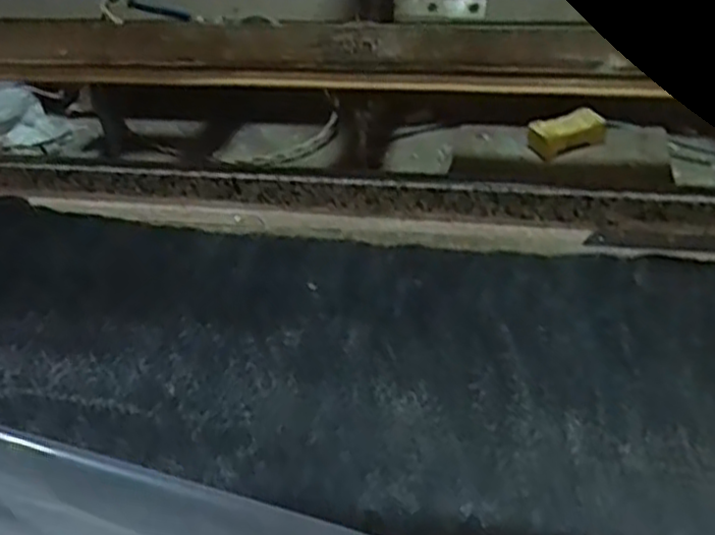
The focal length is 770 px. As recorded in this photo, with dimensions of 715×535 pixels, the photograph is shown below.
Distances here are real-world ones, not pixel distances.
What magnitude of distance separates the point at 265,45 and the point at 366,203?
12.1 centimetres

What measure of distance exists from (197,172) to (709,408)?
35.6cm

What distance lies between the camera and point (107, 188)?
546 mm

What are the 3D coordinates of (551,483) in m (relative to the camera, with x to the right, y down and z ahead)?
(0.089, 0.099, 0.352)

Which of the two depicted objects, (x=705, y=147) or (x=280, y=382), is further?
(x=705, y=147)

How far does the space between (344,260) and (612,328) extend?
165mm

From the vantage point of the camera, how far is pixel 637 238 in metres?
0.486

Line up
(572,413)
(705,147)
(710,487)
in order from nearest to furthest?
(710,487) < (572,413) < (705,147)

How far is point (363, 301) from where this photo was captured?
45.4 centimetres

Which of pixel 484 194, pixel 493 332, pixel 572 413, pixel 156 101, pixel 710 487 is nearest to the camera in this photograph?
pixel 710 487

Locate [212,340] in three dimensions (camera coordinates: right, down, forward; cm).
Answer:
(-8.3, 4.2, 44.0)

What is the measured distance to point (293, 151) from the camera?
23.03 inches

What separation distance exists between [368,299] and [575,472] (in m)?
0.157

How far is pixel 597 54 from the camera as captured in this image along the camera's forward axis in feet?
1.440

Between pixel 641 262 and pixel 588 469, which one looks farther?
pixel 641 262

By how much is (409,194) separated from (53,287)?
23.8 centimetres

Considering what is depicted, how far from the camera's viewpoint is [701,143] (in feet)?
1.823

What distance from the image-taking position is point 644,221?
18.89 inches

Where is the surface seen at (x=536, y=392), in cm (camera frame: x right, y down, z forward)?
(9.2, 6.4, 39.3)

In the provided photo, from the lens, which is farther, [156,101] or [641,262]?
[156,101]

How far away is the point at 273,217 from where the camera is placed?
53.6 cm

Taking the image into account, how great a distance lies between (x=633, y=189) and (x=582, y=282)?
0.241ft

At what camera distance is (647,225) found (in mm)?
481
